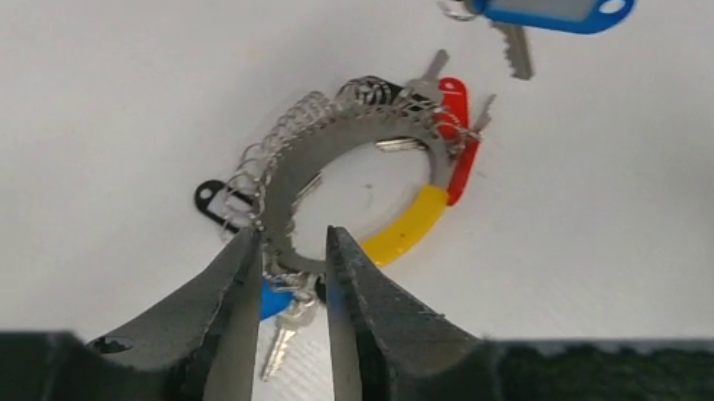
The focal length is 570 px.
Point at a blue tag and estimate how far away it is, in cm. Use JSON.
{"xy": [589, 5], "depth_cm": 17.0}
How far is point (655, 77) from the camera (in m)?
0.400
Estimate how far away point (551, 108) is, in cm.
37.8
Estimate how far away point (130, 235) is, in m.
0.313
